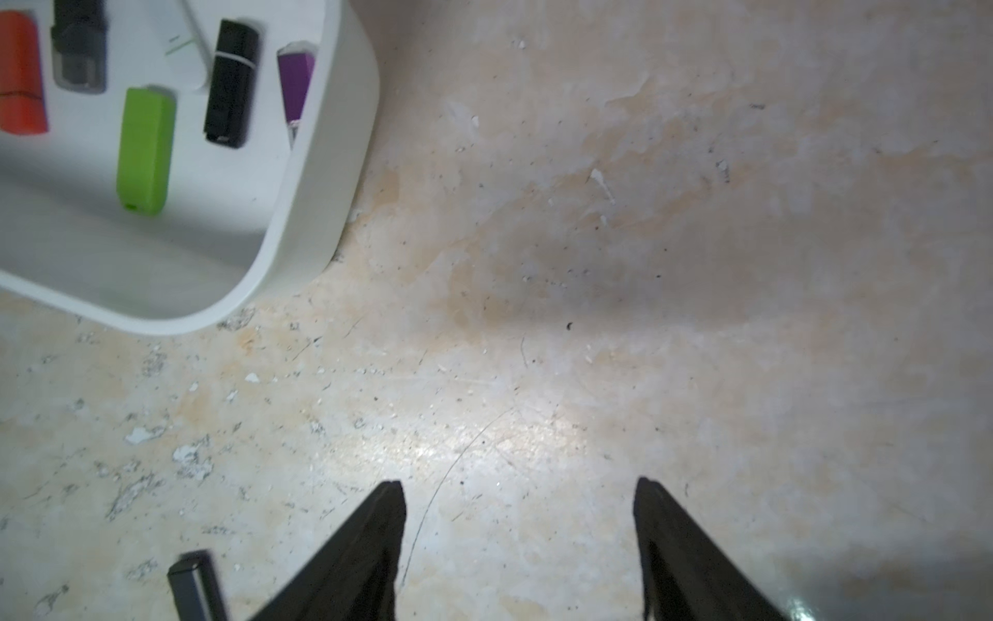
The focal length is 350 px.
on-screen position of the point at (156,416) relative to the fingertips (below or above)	Above
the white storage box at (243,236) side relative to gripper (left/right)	Left
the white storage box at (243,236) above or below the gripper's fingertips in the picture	Above
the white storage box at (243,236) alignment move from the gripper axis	Left: 14 centimeters, then up: 4 centimeters
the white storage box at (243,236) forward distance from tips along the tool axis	12 centimeters
